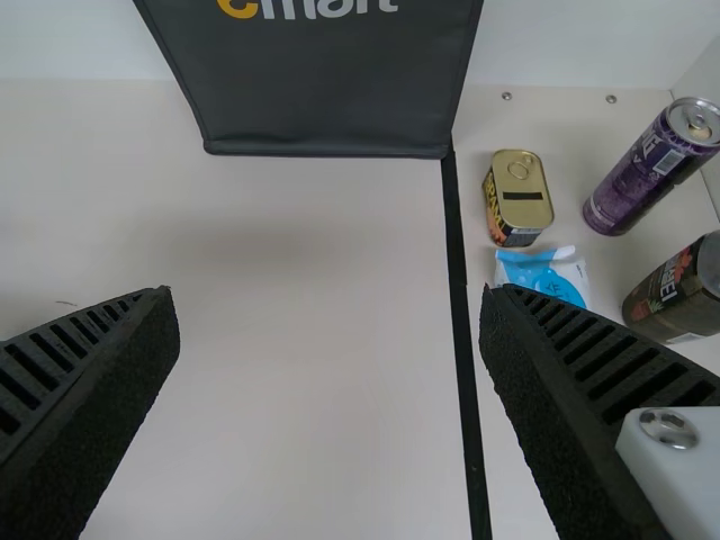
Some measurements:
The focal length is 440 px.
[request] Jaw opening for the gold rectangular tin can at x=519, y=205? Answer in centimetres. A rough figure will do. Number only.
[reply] 6
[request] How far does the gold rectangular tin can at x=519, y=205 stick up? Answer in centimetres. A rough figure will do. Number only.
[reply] 5
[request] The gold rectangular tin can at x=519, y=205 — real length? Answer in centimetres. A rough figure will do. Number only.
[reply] 11
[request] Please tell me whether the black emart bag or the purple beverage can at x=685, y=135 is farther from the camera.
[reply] black emart bag
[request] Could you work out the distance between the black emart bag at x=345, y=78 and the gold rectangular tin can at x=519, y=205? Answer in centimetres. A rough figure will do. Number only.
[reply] 22
